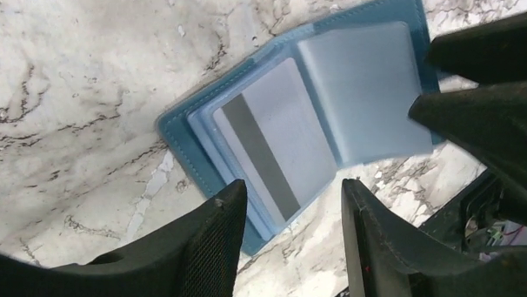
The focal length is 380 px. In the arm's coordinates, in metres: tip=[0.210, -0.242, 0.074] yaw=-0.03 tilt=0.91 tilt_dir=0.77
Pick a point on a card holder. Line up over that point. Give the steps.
Card holder: at (299, 117)
Spot straight below the gripper: (225, 156)
Gap right in the image: about 0.047 m
Gap up in the image: about 0.013 m
Image right, in the arm's axes = (cos(yaw), sin(yaw)) = (cos(-0.03), sin(-0.03)) = (1.000, -0.030)
Image up, in the arm's axes = (-sin(yaw), cos(yaw)) = (0.030, 1.000)
Move = gap right * image right + gap up * image up = 0.047 * (1.000, -0.030) + 0.013 * (0.030, 1.000) = (0.047, 0.012) m
Target = tip + move = (0.210, -0.242) + (0.047, 0.012) = (0.257, -0.230) m
Distance to move = sqrt(0.047^2 + 0.012^2) = 0.049 m
Lined up to begin with (within 0.02 m)? 0.049 >= 0.02, so no
